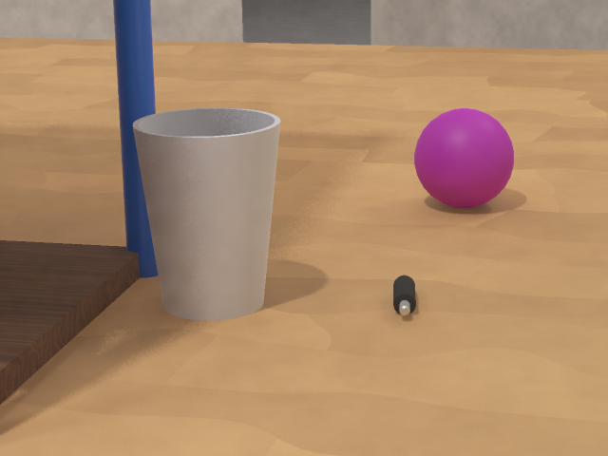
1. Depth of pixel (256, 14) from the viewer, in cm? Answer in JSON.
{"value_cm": 247.5}
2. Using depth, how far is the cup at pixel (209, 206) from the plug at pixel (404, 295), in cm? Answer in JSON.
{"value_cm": 11.4}
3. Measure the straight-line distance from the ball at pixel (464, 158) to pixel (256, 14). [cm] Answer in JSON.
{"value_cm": 160.6}
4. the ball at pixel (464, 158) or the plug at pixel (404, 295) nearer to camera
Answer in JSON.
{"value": "plug"}
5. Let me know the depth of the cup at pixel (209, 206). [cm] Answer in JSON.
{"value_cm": 72.0}
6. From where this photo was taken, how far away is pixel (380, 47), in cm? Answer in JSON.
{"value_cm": 164.0}
